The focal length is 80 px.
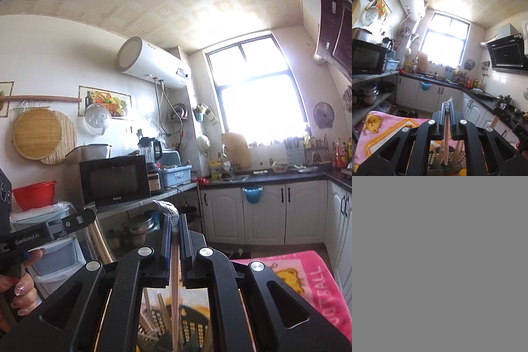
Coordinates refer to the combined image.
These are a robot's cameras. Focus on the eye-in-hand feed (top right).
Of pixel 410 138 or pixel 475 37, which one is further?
pixel 475 37

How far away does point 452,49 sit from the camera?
6.739ft

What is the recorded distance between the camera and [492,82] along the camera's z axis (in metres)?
1.483

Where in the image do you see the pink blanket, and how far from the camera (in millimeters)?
[382,132], 343 millimeters

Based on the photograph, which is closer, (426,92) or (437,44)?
(426,92)

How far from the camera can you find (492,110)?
0.726 m

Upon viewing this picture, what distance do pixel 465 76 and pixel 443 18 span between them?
1847 millimetres

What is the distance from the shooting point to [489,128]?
0.203ft

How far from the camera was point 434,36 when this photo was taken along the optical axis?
1938mm

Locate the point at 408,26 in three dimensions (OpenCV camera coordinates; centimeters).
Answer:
(-74.0, -136.3, 138.9)

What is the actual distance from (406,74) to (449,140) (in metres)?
1.340

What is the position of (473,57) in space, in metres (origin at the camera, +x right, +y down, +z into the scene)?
(0.900, -0.837, 2.027)

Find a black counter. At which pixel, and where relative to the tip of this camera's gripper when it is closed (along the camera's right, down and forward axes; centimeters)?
[484,101], offset (57.1, 15.2, 83.2)

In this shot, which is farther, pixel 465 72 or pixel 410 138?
pixel 465 72

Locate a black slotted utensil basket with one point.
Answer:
(451, 157)

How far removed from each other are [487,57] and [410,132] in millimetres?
2285

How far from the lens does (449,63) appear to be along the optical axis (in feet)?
6.920

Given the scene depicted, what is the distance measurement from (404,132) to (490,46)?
1.747m

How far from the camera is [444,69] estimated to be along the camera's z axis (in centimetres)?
204.6

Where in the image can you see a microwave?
(362,56)

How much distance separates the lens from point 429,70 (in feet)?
6.652
